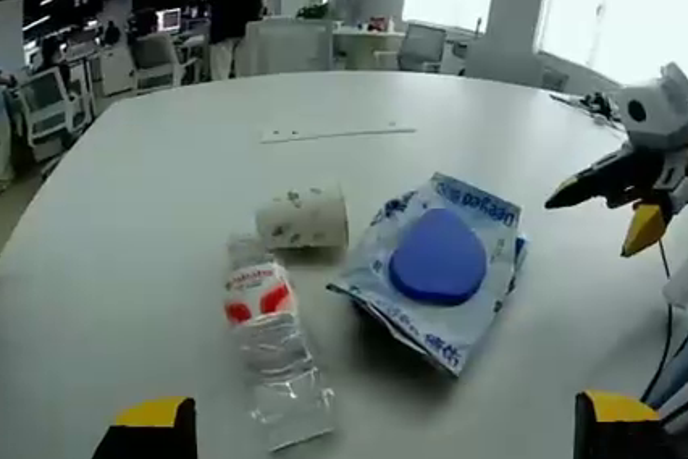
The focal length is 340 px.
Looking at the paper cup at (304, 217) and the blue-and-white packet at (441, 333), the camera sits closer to the blue-and-white packet.
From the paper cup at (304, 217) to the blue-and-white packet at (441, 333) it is fifteen centimetres.
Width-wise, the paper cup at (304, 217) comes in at five centimetres.
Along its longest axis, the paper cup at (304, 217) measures eight centimetres.
